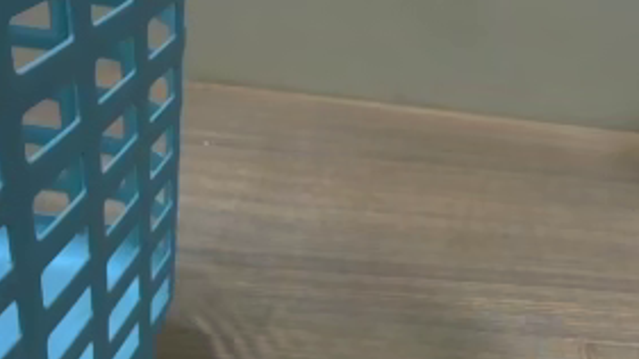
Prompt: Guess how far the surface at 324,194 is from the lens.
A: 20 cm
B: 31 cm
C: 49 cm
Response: C

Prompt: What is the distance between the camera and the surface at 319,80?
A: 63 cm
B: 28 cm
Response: A

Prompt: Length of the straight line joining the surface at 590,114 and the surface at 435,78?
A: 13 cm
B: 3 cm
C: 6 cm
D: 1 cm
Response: A

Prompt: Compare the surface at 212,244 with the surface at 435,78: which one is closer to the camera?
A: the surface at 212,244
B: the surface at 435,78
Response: A

